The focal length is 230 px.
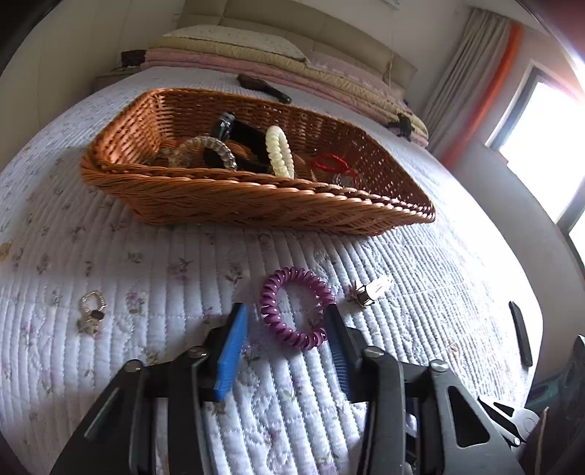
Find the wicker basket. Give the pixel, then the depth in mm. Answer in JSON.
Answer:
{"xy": [255, 205], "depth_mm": 133}

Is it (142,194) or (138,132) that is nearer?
(142,194)

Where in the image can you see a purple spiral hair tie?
(295, 308)

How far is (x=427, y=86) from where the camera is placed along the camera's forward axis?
145.6cm

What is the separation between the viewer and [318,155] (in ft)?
0.916

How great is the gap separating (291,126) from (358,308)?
22.1cm

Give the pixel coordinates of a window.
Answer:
(548, 128)

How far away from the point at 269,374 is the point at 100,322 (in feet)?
0.329

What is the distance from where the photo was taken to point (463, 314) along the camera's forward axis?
0.205 m

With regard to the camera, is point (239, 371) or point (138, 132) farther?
point (138, 132)

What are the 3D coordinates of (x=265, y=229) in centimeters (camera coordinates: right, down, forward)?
(-1.7, -1.7, 17.7)

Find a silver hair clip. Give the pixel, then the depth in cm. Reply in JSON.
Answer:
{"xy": [369, 291], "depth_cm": 16.0}

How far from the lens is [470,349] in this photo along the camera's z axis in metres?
0.172

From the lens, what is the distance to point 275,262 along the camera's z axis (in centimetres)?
16.0

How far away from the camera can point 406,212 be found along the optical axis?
0.511 feet

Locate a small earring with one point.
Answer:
(91, 310)

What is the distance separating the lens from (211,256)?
0.145m

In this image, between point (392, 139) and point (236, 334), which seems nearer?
point (236, 334)

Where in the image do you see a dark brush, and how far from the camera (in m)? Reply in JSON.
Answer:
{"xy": [263, 88], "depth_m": 0.566}

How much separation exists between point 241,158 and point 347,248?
119 millimetres

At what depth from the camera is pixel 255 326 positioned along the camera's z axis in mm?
125

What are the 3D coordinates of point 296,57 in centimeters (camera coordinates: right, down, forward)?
(4.2, -92.6, 78.8)

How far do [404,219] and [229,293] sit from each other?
0.476 ft
